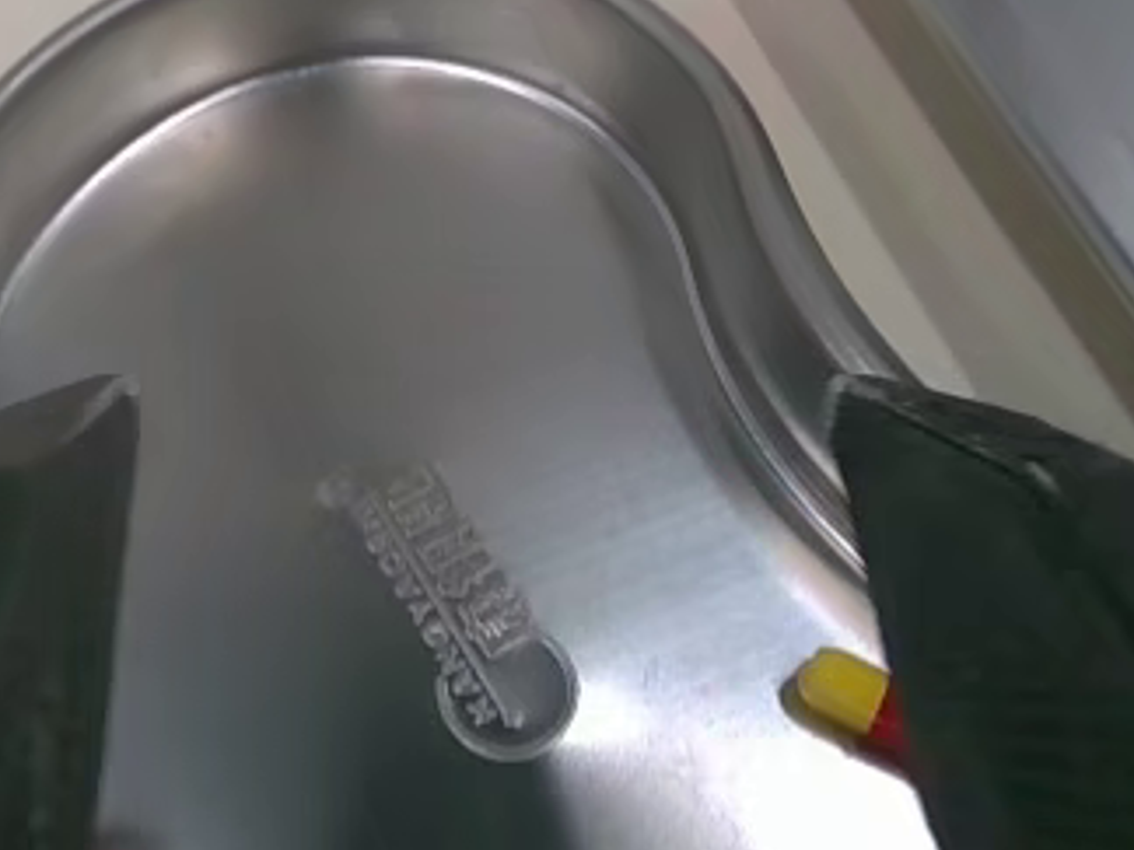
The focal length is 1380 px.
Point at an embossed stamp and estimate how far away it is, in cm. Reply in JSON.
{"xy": [449, 610], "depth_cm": 15.3}
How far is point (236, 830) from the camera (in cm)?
14.2
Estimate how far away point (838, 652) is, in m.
0.146
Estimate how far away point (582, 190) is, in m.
0.177
